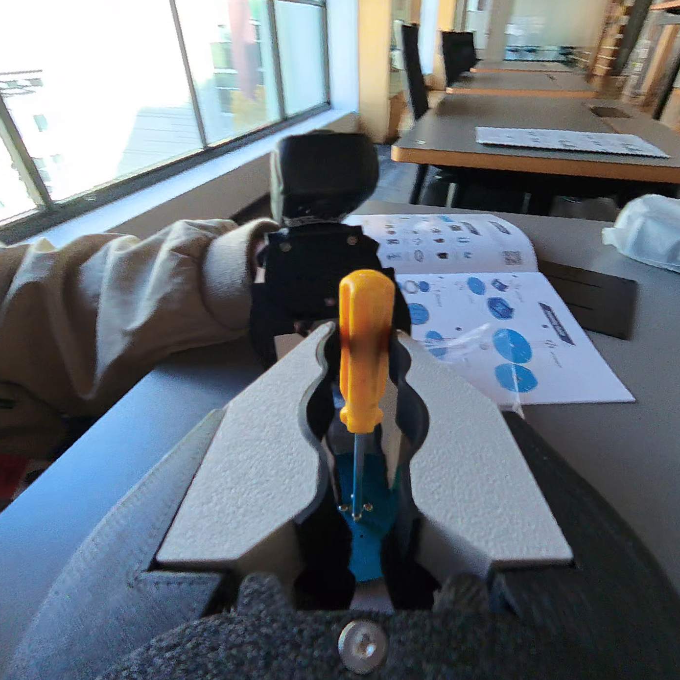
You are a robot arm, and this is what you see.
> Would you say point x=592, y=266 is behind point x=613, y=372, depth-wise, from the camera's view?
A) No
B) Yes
B)
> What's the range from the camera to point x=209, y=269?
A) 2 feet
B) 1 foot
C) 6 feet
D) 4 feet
B)
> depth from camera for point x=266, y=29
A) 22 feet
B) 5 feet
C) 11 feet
C)
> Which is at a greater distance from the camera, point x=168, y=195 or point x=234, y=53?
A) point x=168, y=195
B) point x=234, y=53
B)
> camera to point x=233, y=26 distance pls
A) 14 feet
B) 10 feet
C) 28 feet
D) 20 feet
B)
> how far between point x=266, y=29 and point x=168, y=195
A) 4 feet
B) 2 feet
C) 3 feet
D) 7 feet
D)
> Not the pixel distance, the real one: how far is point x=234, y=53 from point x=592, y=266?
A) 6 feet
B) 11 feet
B)
